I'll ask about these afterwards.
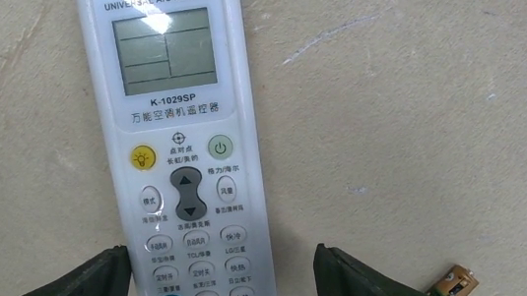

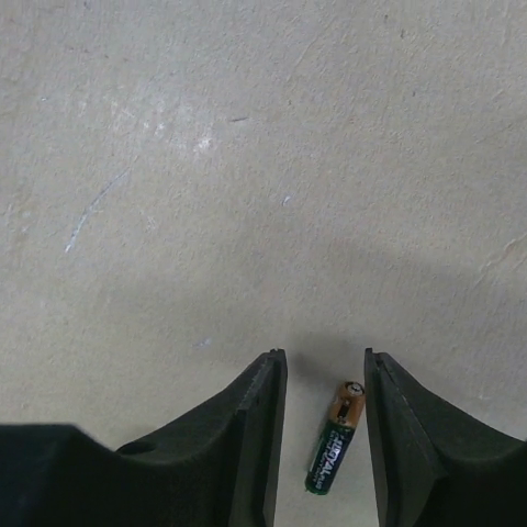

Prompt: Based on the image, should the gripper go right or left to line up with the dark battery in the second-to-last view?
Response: right

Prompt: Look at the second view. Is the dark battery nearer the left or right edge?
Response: right

